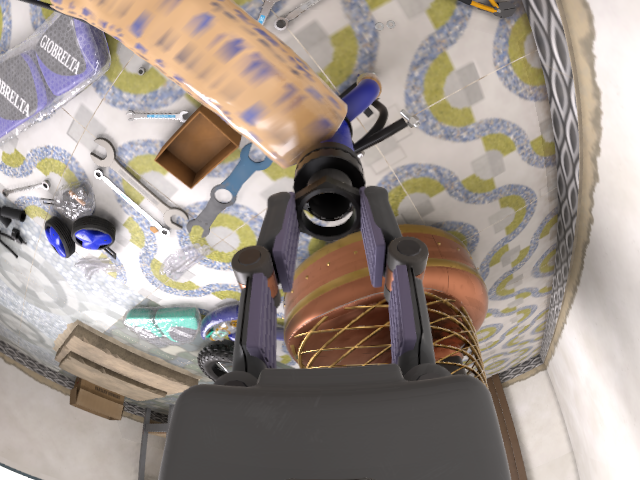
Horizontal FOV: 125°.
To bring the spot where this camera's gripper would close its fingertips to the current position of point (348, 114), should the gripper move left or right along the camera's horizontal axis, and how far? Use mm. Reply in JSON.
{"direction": "right", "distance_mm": 21}

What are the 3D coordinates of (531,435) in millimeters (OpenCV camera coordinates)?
(1632, 1509, 1476)

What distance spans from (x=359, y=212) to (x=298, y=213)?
0.097ft

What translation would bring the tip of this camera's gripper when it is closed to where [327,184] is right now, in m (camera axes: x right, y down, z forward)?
(-0.001, -0.019, -0.004)

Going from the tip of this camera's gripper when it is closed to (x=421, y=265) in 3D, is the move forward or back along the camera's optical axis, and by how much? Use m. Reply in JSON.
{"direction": "back", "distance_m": 0.039}

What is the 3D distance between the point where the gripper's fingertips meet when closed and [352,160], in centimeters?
4.4

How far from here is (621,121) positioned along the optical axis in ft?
0.84

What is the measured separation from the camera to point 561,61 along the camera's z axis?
318 millimetres

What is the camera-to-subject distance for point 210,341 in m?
1.03

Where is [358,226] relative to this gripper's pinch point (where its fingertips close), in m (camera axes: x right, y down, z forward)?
(0.015, -0.001, 0.010)

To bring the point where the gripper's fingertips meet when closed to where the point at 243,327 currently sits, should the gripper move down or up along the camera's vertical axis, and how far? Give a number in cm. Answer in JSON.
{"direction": "down", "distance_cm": 3.2}

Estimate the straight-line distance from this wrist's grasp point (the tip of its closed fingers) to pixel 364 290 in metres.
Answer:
0.43

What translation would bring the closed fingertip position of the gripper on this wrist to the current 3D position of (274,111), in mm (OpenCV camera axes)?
(-31, -70, 24)

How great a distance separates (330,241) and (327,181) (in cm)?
3.4

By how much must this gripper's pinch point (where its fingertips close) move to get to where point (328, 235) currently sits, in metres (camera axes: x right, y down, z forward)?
(0.000, 0.004, 0.015)

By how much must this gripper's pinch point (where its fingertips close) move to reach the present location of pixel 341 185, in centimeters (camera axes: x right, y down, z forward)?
(0.6, -1.9, -0.1)

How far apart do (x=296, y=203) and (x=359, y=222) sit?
33 millimetres

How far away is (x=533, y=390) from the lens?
168.1 centimetres

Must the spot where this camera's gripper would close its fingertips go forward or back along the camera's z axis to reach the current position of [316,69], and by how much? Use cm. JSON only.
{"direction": "forward", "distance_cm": 27.5}

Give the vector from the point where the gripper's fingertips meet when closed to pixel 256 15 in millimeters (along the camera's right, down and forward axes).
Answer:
(-99, -327, 202)
